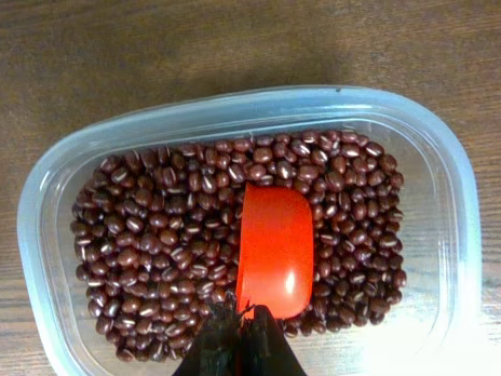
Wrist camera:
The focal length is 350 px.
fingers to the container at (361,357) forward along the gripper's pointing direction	3 inches.
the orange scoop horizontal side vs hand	Right.
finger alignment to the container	Right by 3 inches, then down by 4 inches.
